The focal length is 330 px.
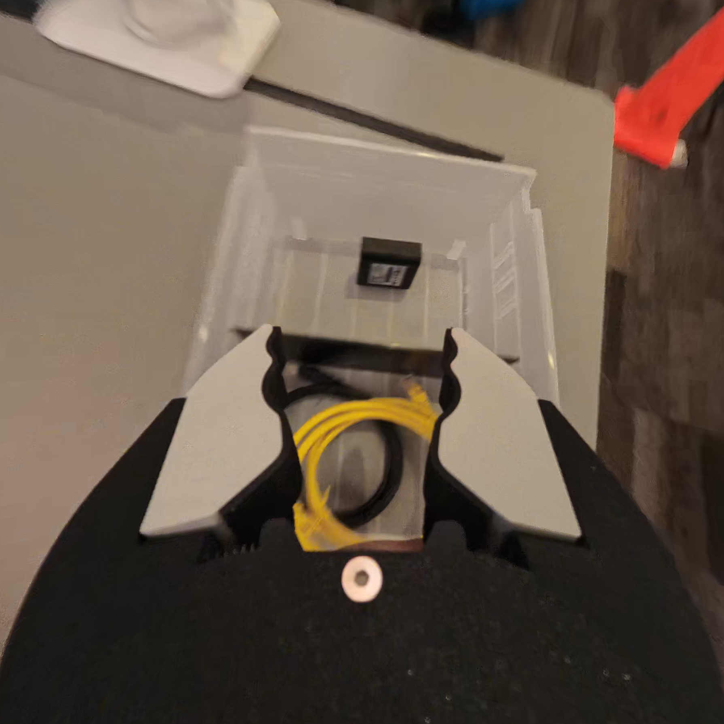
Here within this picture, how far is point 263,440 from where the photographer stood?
3.03 inches

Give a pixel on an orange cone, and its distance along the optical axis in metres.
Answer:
(682, 92), 1.164 metres

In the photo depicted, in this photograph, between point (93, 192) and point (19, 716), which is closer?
point (19, 716)

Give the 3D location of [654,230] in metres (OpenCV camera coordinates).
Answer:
(1.134, -0.515, 1.237)

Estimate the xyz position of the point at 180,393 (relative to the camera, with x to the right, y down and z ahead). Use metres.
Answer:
(-0.151, 0.025, 0.273)

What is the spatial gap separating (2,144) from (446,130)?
18.07 inches

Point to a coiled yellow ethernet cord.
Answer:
[355, 415]

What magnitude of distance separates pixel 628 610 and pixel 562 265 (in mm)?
367

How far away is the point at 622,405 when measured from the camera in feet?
3.407

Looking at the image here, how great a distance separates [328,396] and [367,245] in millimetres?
130

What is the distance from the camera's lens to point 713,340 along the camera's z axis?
112.9 centimetres

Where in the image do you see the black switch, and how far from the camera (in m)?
(389,262), 0.268 m

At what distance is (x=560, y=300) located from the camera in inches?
12.97

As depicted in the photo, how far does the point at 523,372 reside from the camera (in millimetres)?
220

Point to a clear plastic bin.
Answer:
(376, 151)

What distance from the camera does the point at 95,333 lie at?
0.280 meters

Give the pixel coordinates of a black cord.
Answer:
(391,470)

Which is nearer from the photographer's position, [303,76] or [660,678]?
[660,678]

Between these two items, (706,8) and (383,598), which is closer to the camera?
(383,598)

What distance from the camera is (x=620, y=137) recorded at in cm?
129.3

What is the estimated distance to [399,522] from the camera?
261 mm

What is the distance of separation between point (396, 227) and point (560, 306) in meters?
0.185
